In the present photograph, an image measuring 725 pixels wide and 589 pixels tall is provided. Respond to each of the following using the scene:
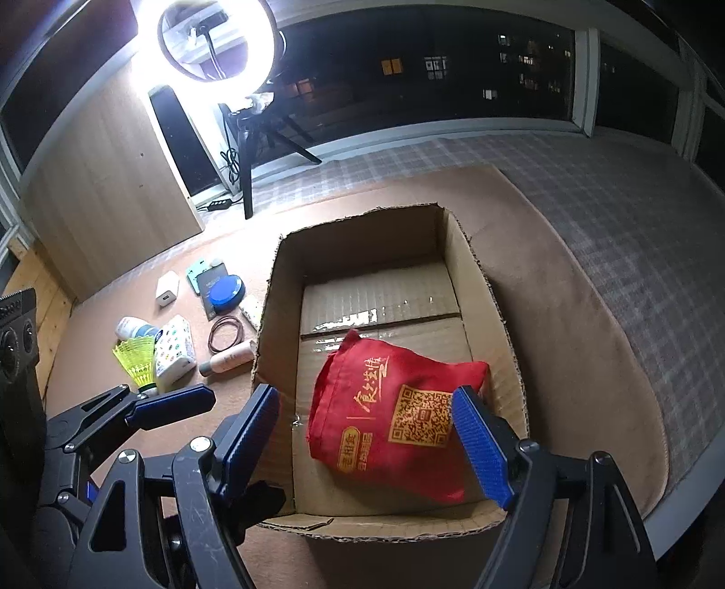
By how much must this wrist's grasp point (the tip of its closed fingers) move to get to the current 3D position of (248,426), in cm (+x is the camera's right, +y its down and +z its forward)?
(-3.9, 0.1, -4.8)

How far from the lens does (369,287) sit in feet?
0.931

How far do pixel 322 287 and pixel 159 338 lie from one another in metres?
0.224

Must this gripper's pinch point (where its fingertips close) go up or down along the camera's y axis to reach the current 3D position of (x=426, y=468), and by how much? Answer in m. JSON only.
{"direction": "down", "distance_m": 0.055}

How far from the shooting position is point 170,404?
0.381ft

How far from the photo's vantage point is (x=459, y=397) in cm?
10.5

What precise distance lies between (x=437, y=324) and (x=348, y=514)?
0.579 ft

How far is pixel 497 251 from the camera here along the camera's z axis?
0.280 m

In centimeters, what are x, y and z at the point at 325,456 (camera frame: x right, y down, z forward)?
(-2.5, 9.3, 16.2)

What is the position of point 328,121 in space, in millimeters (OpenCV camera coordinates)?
(-79, -428, 514)

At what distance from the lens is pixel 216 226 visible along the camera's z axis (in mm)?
467

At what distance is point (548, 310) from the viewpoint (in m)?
0.227

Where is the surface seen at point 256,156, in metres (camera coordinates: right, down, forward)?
(-0.230, -0.336, 0.496)

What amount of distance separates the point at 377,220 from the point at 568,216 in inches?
10.76

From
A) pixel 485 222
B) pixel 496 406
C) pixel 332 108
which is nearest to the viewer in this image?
pixel 496 406

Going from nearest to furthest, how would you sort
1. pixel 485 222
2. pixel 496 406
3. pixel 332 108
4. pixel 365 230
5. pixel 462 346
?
pixel 496 406 → pixel 462 346 → pixel 365 230 → pixel 485 222 → pixel 332 108

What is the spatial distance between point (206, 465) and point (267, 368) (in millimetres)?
142

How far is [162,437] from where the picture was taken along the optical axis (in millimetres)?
235

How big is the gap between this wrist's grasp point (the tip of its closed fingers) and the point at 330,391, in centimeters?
5.7

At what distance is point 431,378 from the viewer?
16.9 cm

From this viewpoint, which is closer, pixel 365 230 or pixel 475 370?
pixel 475 370

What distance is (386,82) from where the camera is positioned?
0.472 meters

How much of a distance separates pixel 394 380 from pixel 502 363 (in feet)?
0.229

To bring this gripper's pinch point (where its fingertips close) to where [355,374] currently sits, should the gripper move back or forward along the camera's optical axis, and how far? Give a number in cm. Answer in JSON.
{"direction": "forward", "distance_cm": 5.0}

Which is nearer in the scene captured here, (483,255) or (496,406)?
(496,406)

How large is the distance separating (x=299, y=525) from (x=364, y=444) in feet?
0.222

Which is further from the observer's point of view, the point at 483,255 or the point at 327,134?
the point at 327,134
